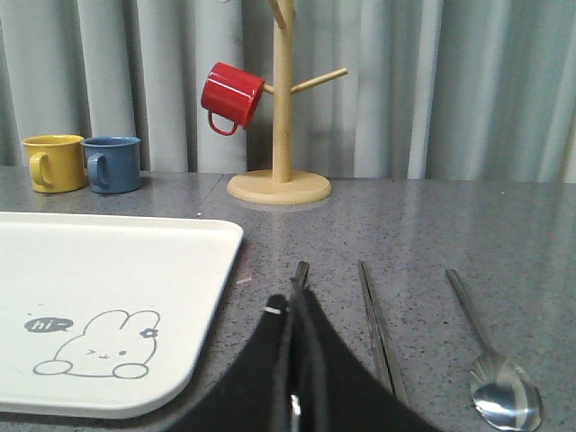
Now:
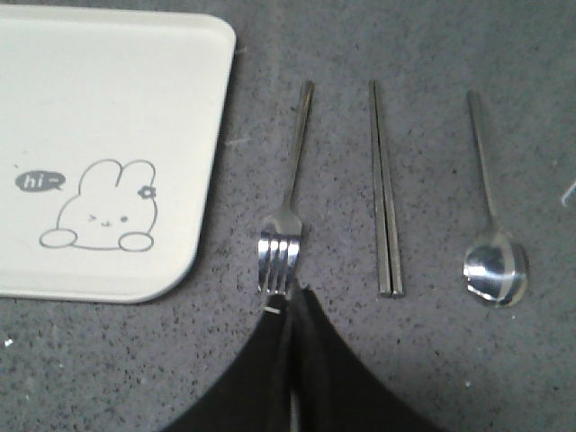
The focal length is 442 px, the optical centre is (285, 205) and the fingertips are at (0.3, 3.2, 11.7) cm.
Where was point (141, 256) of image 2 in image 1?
[134, 382]
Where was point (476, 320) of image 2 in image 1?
out of view
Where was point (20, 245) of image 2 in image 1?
[13, 372]
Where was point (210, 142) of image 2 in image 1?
[214, 297]
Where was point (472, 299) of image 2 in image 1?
[487, 424]
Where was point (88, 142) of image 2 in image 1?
[101, 299]
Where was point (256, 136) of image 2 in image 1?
[257, 296]
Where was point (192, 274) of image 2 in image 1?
[183, 400]
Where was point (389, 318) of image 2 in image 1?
out of view
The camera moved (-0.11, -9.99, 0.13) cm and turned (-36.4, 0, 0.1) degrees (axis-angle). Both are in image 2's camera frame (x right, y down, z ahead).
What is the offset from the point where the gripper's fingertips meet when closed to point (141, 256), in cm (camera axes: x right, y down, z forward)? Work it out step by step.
Same point in image 1: (134, 382)
Lens distortion: small
Corrected for the turn = (134, 382) rotated by (36.4, 0, -0.1) degrees = (140, 90)
Disparity in y = 90 - 256 = -166 px
Pixels from centre = 90 - 205 = -115 px
Depth = (focal length · move down - pixels from centre · move ahead) / disparity = (442 · (-9.99) - (-115) · 0.13) / (-166) = (-4415.58 - (-14.95)) / (-166) = -4400.63 / (-166) = 26.5 cm
Right of the camera = (x - centre x) · depth / focal length = (141 - 285) · 26.5 / 442 = -8.6 cm
Down from the camera = (y - centre y) · depth / focal length = (256 - 205) · 26.5 / 442 = 3.1 cm
From the fingertips = (right, down, depth) - fingertips = (-8.6, 3.1, 26.5) - (0.3, 3.2, 11.7) = (-8.9, -0.1, 14.8) cm
Is that point where the fingertips would close? no
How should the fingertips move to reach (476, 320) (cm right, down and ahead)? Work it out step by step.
Same point in image 1: out of view, so can't triangulate
Estimated depth ≈ 24.7 cm
Right of the camera = (x - centre x) · depth / focal length = (476 - 285) · 24.7 / 442 = 10.7 cm
Down from the camera = (y - centre y) · depth / focal length = (320 - 205) · 24.7 / 442 = 6.4 cm
From the fingertips = (right, down, depth) - fingertips = (10.7, 6.4, 24.7) - (0.3, 3.2, 11.7) = (10.4, 3.2, 13.0) cm
Is that point where the fingertips would close? no
